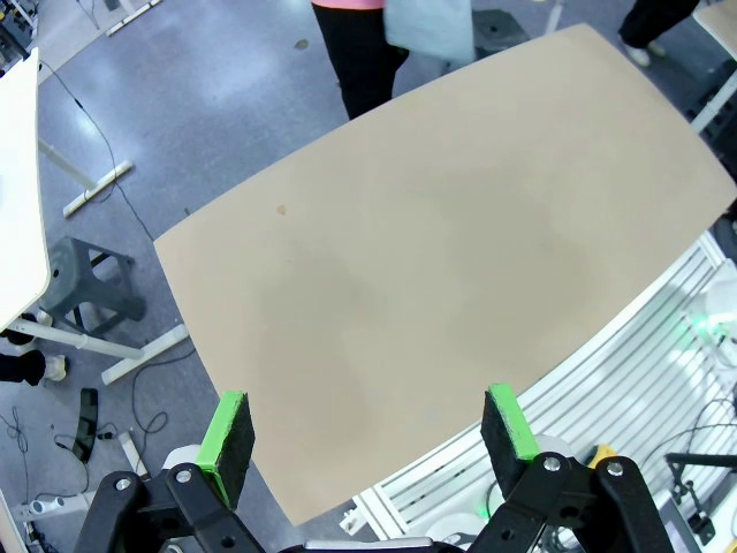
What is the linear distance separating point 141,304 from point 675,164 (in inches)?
77.15

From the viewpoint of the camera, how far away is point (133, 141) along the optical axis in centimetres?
196.1

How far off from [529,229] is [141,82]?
2451mm

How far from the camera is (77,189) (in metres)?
1.92

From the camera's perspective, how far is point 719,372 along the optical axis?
2.345 feet

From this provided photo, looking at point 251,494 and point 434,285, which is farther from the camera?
point 251,494

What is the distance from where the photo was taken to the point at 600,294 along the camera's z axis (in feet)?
2.18

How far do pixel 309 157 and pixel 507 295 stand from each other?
453mm

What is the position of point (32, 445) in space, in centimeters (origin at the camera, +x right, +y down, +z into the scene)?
(-173.3, 83.5, 154.2)

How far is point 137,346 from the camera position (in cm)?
165.0

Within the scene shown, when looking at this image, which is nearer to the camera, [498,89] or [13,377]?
[498,89]

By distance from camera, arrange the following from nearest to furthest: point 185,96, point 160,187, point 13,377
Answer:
point 13,377, point 160,187, point 185,96

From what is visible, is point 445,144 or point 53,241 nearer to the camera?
point 445,144

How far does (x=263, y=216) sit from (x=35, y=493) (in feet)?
6.85

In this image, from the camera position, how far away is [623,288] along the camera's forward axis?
664mm

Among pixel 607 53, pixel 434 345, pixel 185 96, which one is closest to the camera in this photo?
pixel 434 345

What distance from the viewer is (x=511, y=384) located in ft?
2.10

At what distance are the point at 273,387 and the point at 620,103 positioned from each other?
95.3 cm

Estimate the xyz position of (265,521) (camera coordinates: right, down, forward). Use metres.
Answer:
(-0.398, 0.926, 1.420)

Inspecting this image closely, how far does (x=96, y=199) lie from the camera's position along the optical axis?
188.4 cm

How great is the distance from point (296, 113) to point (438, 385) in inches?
64.88

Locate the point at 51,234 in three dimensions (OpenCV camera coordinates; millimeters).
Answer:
(-1778, -279, 1865)

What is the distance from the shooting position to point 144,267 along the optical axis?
68.60 inches
